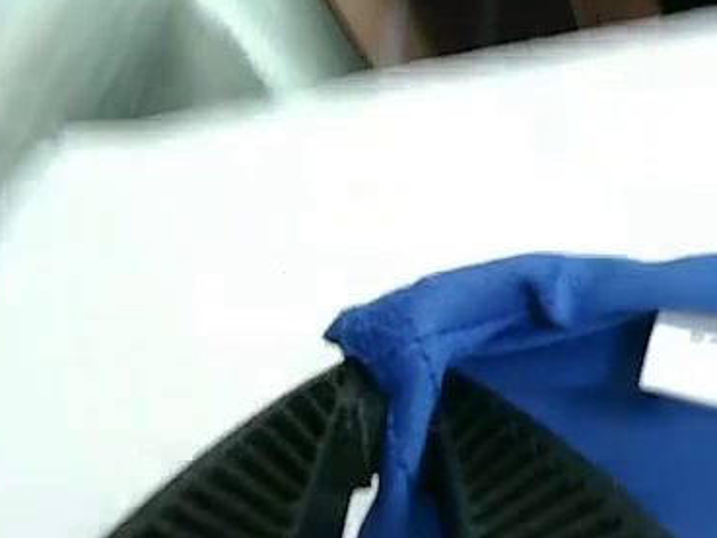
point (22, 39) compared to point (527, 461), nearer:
Point (527, 461)
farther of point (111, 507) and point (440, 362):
Point (111, 507)
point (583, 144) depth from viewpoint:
0.49 m
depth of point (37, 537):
0.49 m
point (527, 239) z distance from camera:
0.47 m
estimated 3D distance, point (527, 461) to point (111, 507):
0.42 m
